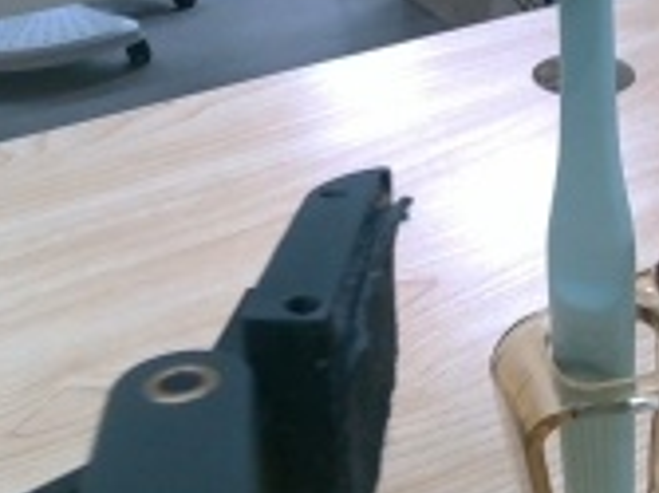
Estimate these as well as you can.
the surface at (37, 297) range from camera: 30.6 cm.
estimated 3D distance, the surface at (617, 380) to the surface at (37, 297): 23.4 cm.
distance to the surface at (475, 21) minus distance to the surface at (368, 230): 175.0 cm.
nearer the camera, the surface at (483, 175) or the surface at (617, 380): The surface at (617, 380).
camera depth of the surface at (211, 136): 38.9 cm.
the surface at (645, 49) to the surface at (483, 175) straight line: 14.4 cm.
